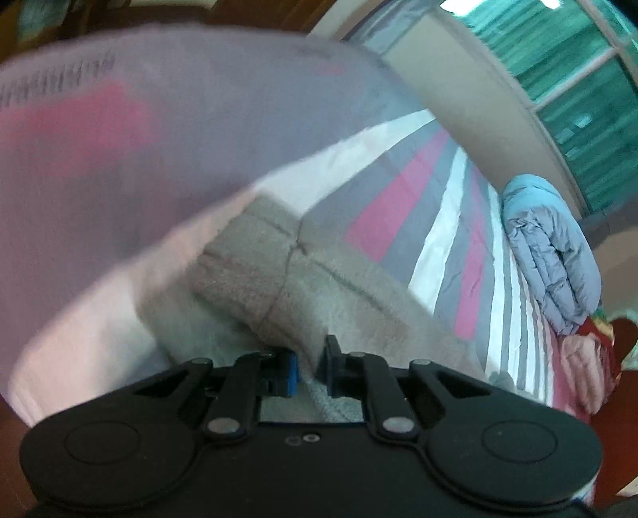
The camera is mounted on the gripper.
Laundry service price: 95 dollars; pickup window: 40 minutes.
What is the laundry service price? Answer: 95 dollars
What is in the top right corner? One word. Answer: Window
What is the depth value of the rolled blue-grey duvet seen at (554,255)? Answer: 30.5in
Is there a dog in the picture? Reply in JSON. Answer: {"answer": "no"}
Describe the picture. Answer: A black gripper holds a grey-beige cloth over a bed with a grey, pink and white striped sheet, with a rolled-up duvet and a window beyond.
